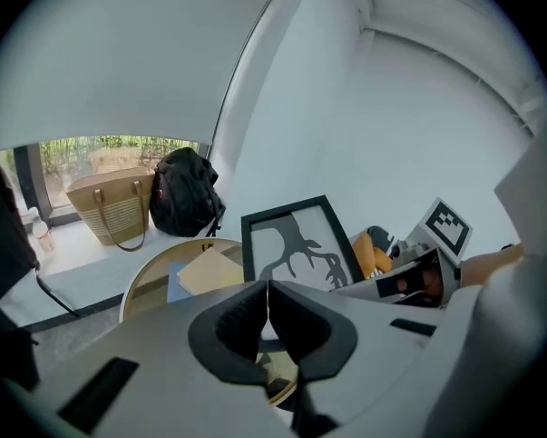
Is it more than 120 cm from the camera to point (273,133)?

no

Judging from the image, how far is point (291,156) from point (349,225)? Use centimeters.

100.8 cm

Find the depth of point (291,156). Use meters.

1.022 m

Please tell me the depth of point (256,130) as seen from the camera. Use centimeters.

60.9 cm

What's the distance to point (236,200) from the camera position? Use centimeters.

80.6 cm

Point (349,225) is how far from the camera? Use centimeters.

144.8 cm

